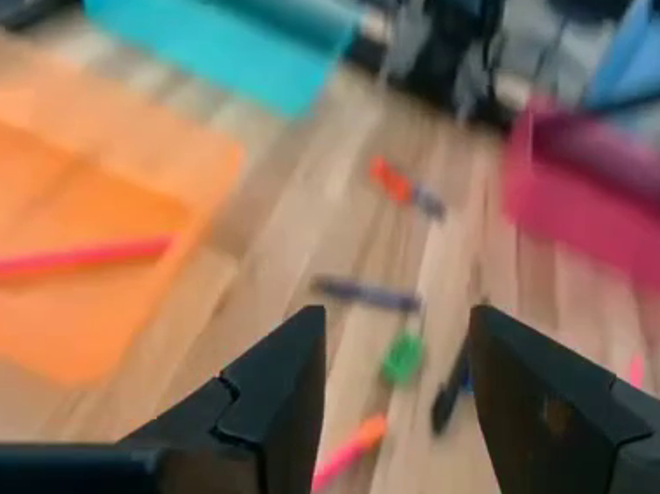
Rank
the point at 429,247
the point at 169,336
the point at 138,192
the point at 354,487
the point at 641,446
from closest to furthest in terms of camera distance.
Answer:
the point at 641,446, the point at 354,487, the point at 169,336, the point at 138,192, the point at 429,247

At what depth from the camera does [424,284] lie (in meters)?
0.471

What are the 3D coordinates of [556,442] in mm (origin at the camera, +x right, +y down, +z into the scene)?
(29, 25, 70)

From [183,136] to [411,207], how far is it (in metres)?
0.228

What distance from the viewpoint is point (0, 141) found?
16.74 inches

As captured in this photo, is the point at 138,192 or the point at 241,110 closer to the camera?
the point at 138,192

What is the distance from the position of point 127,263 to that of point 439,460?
24.4 cm

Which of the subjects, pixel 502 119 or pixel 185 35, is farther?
pixel 502 119

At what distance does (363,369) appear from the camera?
39.1 centimetres

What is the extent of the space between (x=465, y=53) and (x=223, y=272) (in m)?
0.432

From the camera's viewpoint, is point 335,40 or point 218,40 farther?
point 335,40

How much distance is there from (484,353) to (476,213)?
49.5 cm

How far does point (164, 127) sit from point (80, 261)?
4.37 inches

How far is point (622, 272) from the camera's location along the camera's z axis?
0.575m

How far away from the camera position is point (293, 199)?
1.613ft

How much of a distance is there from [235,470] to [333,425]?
0.318 metres

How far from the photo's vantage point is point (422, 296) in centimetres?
46.0

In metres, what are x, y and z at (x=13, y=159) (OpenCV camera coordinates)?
(-0.230, -0.064, 0.417)

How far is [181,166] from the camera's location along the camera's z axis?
429mm

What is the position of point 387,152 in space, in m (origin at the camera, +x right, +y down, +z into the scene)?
(0.061, -0.100, 0.593)

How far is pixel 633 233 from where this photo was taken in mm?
541

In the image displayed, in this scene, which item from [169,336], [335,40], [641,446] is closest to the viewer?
[641,446]

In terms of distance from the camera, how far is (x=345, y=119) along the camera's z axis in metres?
0.614
